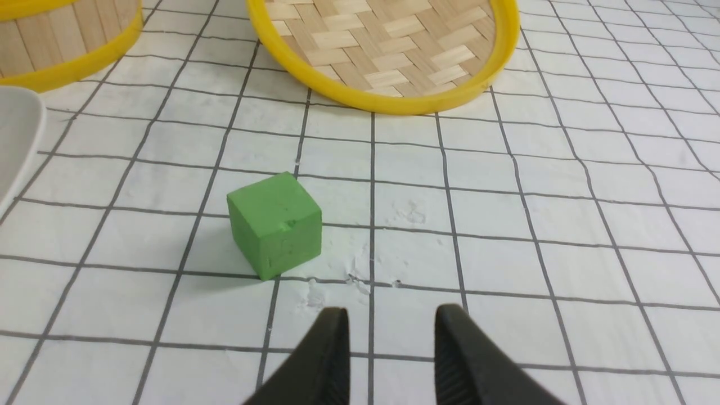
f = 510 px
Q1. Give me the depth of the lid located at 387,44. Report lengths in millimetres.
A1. 414 millimetres

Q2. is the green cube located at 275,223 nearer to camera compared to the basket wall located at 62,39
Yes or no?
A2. Yes

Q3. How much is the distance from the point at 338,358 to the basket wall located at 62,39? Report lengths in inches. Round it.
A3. 13 inches

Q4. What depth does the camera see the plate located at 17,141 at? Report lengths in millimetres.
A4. 291 millimetres

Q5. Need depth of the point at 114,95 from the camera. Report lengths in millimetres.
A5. 351 millimetres

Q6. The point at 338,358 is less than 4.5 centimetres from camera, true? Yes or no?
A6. No

